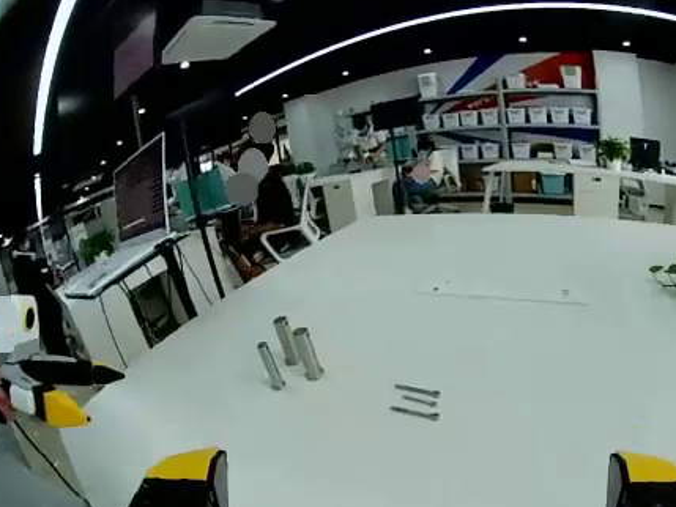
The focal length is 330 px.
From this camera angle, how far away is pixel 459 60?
435.9 cm

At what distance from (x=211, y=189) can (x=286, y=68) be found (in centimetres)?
320.3

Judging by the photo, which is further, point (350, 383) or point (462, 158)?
point (462, 158)

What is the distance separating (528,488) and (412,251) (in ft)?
2.91

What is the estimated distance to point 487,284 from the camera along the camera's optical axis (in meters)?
0.65

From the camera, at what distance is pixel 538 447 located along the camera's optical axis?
8.82 inches

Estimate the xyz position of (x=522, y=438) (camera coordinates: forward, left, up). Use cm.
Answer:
(24.2, -17.0, -17.2)

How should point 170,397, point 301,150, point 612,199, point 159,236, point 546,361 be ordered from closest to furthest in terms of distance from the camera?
point 546,361, point 170,397, point 159,236, point 612,199, point 301,150

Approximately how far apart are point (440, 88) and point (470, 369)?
524.2cm

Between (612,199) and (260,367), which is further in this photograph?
(612,199)

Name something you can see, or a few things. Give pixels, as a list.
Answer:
- pins (290, 353)

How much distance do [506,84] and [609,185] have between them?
2796 millimetres

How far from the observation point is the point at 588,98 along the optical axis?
349.4 centimetres

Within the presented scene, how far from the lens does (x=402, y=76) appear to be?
4.90 m

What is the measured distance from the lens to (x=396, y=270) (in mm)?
874

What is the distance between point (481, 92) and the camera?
166.68 inches

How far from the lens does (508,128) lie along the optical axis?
13.910ft

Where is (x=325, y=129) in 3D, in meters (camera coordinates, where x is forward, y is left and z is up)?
(5.840, 0.297, 2.271)
